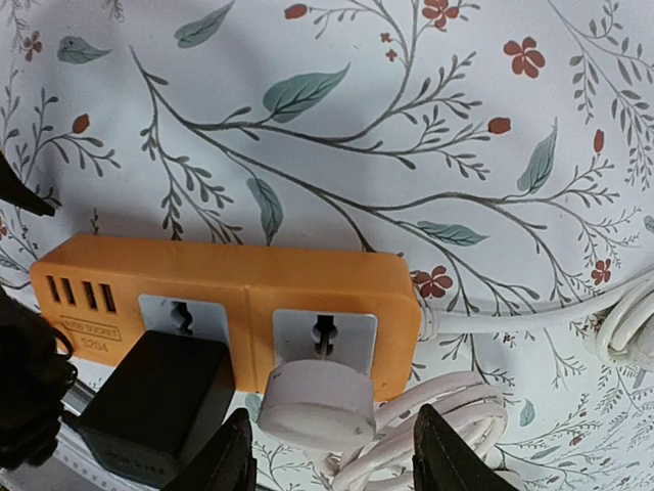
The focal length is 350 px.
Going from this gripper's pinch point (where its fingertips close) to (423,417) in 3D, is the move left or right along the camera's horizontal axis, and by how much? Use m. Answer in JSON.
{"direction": "right", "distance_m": 0.025}

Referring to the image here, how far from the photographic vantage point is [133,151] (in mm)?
122

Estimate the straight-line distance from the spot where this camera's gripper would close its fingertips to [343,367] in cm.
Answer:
1.7

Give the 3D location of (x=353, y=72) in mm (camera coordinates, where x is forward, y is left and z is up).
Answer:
(109, -8, 58)

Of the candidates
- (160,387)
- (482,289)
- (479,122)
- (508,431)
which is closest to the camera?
(160,387)

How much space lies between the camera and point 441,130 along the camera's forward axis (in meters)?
0.115

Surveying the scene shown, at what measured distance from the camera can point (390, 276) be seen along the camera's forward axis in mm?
115

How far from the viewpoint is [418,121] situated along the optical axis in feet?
0.374

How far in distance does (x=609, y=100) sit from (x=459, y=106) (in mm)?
71

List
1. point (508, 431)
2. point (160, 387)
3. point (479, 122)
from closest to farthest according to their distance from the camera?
point (160, 387)
point (479, 122)
point (508, 431)

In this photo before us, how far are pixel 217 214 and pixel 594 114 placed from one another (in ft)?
0.518

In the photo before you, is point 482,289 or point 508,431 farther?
point 508,431

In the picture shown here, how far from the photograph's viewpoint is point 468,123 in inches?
4.44

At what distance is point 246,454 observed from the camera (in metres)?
0.085

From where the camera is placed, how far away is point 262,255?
0.409ft

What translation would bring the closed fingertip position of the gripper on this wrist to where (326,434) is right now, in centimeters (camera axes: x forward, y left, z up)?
(0.0, 0.2, -0.4)

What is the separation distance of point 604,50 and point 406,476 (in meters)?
0.241

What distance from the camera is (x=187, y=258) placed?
0.119 m

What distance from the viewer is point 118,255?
118 mm

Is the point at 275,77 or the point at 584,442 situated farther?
the point at 584,442

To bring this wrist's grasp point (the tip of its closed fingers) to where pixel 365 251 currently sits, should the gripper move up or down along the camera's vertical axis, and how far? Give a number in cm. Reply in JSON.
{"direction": "up", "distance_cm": 5.0}

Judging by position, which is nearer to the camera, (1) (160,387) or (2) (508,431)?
(1) (160,387)

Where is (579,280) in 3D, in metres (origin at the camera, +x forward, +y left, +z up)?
(0.133, -0.117, -0.017)

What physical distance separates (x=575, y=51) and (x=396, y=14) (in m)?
0.073

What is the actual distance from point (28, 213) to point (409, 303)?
186 millimetres

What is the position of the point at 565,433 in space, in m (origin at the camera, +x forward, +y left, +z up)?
(0.174, -0.160, -0.128)

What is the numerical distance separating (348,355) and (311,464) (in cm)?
12.4
